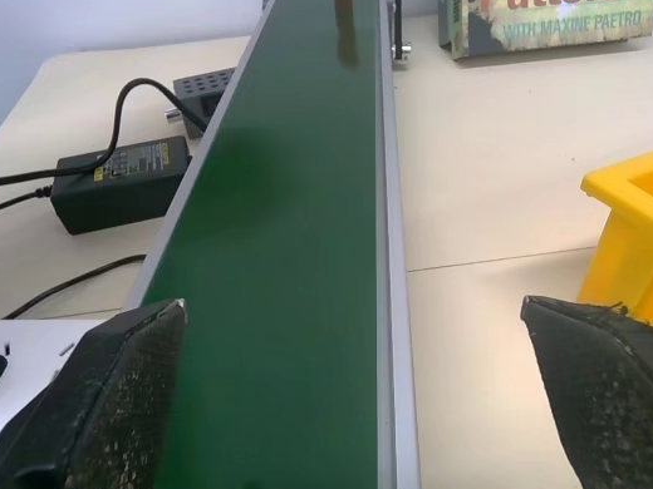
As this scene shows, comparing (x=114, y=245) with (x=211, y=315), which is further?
(x=114, y=245)

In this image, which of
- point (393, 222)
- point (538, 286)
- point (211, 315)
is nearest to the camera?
point (211, 315)

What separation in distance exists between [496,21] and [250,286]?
0.391 meters

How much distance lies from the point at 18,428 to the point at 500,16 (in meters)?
0.488

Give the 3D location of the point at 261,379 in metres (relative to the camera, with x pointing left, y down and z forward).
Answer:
(0.019, 0.039, 0.143)

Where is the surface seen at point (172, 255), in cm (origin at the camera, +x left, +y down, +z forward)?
(5.9, 0.4, 18.8)

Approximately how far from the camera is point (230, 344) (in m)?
0.153

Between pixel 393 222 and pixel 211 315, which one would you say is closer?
pixel 211 315

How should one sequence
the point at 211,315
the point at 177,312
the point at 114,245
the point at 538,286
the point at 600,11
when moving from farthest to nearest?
1. the point at 600,11
2. the point at 114,245
3. the point at 538,286
4. the point at 211,315
5. the point at 177,312

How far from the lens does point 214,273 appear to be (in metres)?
0.178

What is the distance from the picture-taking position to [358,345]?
15.0 centimetres

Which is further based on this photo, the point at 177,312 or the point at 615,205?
the point at 615,205

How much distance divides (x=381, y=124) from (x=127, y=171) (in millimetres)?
180

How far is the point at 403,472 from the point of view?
0.119m

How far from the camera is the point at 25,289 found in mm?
298

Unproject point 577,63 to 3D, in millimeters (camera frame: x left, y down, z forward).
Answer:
(-226, -164, 457)

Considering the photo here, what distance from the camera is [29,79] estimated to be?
0.613 meters

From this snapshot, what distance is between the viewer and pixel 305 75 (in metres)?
0.307

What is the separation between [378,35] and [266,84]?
0.097 meters

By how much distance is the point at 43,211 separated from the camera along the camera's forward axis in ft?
1.177

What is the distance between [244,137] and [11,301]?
17.6 centimetres

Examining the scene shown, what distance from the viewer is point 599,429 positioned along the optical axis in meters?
0.076

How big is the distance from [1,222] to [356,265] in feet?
0.992
